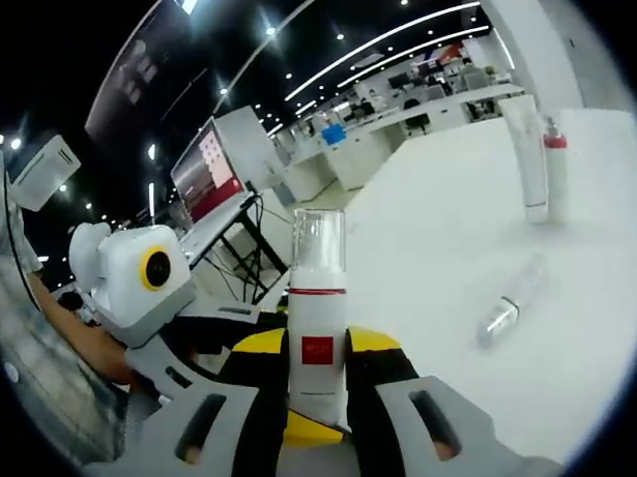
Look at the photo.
Is the point at (171,303) or the point at (261,109) the nearer one?
The point at (171,303).

Compare the point at (291,101) with the point at (413,131): which one is closer to the camera?
The point at (413,131).

Along the viewing direction, how far away is the point at (264,150)? A rough figure will do.
4.4m.

How far off is the point at (327,190) from whoever took this picture? A rough figure will do.
3.8m.

In this picture, how far from the camera is the point at (487,180)? A rough figure will do.
0.4m.

Measure how far the point at (171,303) and the point at (487,180) are from each other. A rough figure will do.
0.6m.

